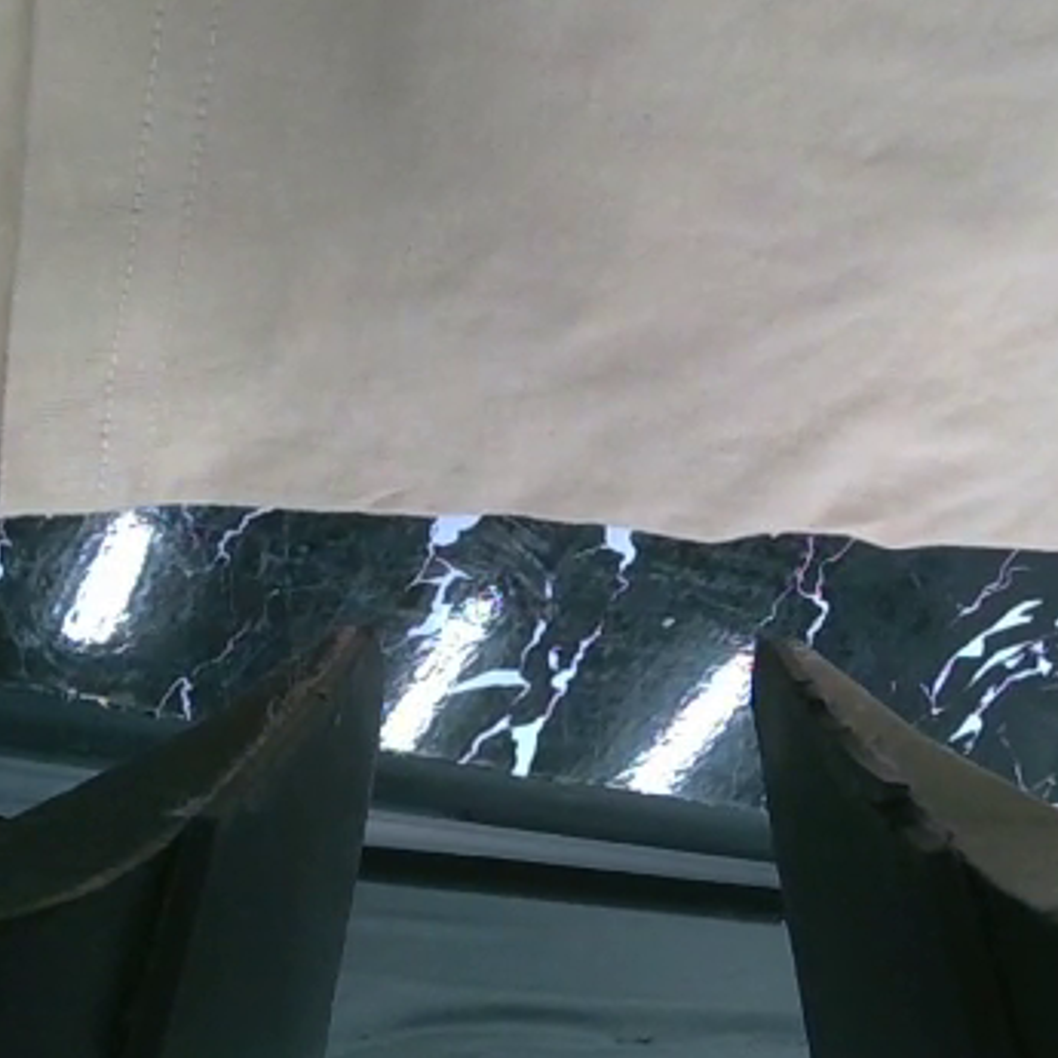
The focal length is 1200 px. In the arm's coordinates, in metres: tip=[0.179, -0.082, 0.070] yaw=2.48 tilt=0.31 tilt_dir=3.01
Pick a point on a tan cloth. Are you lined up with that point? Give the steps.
Tan cloth: at (906, 154)
Where the gripper would land: (467, 387)
Error right in the picture ~ 0.072 m
Error up in the picture ~ 0.033 m
Picture right, in the arm's axes = (cos(yaw), sin(yaw)) = (cos(2.48), sin(2.48)) = (-0.789, 0.614)
Picture up, in the arm's axes = (-sin(yaw), cos(yaw)) = (-0.614, -0.789)
Move = error right * picture right + error up * picture up = 0.072 * (-0.789, 0.614) + 0.033 * (-0.614, -0.789) = (-0.077, 0.018) m
Goal = tip + move = (0.179, -0.082) + (-0.077, 0.018) = (0.102, -0.064) m
Length of the move = sqrt((-0.077)**2 + 0.018**2) = 0.079 m
Lined up (within 0.02 m)? 0.079 >= 0.02, so no
